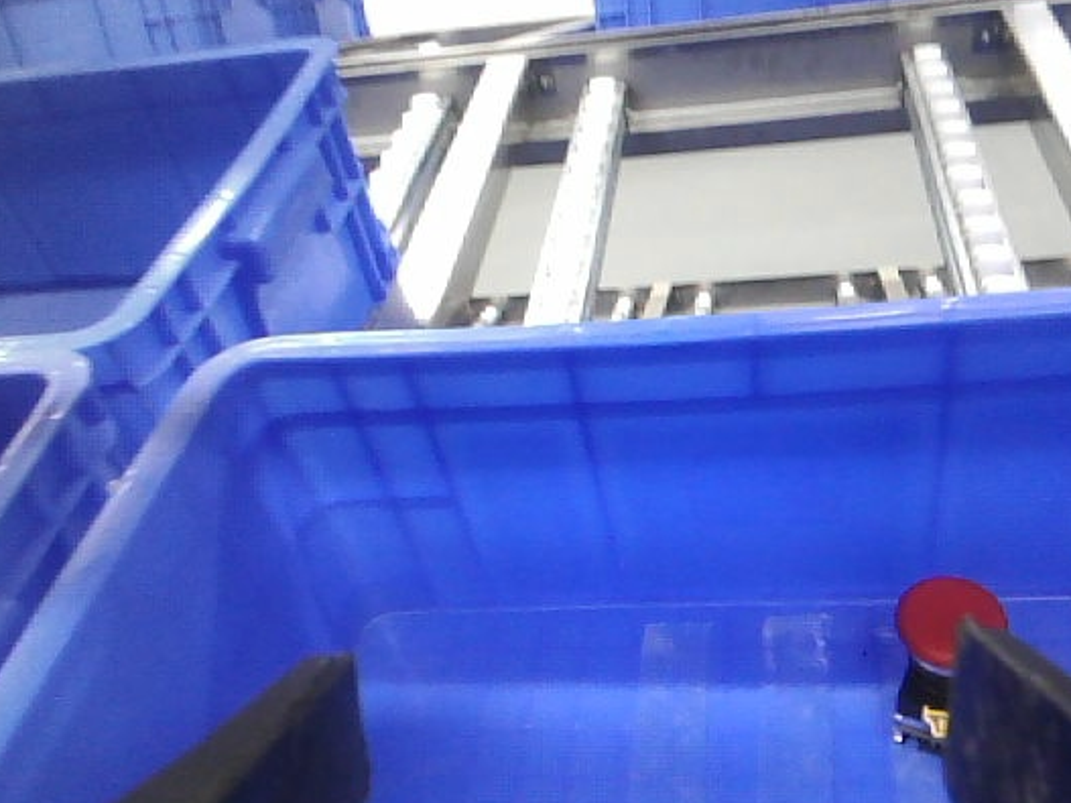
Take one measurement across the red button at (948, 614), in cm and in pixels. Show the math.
Physical size ≈ 3.6 cm
Endpoints: (907, 645), (984, 588)
Apparent size = √((984 − 907)² + (645 − 588)²) = 96 px
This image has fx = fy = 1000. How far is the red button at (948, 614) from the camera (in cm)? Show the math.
Distance = focal length × physical size ÷ apparent size = 1000 × 3.6 ÷ 96 = 37.5 cm
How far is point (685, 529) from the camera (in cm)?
43.6
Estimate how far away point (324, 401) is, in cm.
40.2
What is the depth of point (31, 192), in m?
0.726
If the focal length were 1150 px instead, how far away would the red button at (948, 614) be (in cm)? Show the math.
Distance = focal length × physical size ÷ apparent size = 1150 × 3.6 ÷ 96 = 43.1 cm
